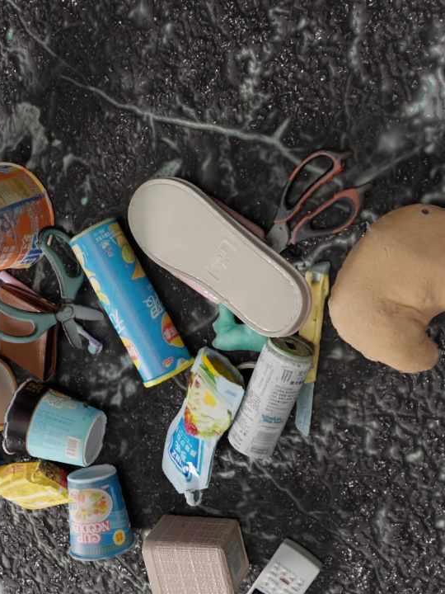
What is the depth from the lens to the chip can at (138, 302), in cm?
95.9
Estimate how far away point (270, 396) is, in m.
0.860
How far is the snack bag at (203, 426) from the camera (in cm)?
95.6
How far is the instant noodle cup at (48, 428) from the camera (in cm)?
106.0
